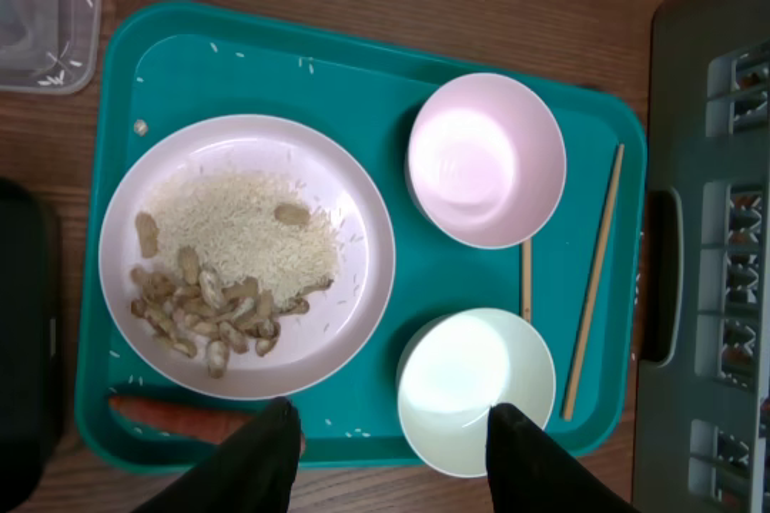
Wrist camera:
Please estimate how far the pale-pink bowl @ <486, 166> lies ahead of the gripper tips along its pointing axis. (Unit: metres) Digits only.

0.286

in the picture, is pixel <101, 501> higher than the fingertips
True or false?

False.

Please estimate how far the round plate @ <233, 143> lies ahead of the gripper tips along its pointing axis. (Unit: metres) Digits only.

0.237

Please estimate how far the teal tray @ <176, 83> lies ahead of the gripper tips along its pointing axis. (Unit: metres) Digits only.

0.250

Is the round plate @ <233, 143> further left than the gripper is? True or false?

True.

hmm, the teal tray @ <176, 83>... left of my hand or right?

left

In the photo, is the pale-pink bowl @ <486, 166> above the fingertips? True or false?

True.

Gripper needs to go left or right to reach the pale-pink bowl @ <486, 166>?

right

